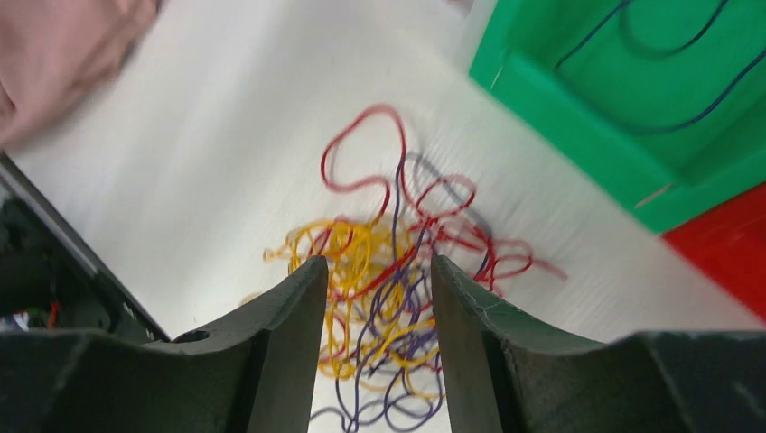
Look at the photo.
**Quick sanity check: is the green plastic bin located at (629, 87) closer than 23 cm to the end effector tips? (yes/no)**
yes

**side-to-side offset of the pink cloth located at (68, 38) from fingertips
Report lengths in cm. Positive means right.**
-25.1

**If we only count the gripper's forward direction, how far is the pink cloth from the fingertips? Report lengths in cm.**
22.9

